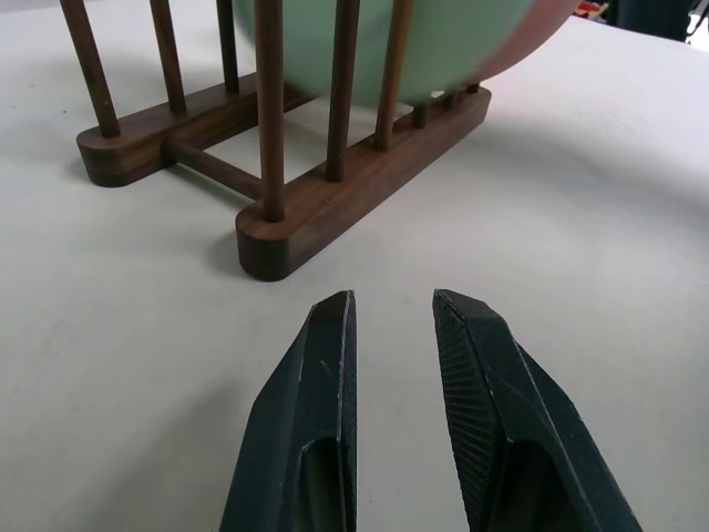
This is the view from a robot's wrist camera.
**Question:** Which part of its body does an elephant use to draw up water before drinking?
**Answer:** An elephant uses its trunk to draw up water.

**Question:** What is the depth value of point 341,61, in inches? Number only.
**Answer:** 6.0

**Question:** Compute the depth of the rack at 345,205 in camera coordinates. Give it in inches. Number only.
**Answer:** 7.1

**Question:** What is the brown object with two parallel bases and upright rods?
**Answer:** It is a wooden dish rack.

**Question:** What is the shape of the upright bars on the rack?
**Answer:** The upright bars are thin and cylindrical.

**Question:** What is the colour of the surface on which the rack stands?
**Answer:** White or light grey

